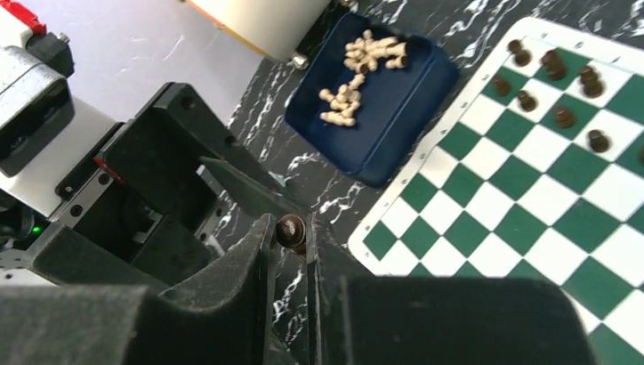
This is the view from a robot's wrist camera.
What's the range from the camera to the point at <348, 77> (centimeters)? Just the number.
58.2
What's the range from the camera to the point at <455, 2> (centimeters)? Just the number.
48.7
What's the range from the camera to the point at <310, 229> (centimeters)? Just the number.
12.3
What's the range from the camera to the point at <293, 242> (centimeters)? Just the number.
13.7
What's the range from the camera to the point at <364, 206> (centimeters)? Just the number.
50.0
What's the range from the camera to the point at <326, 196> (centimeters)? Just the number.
55.1
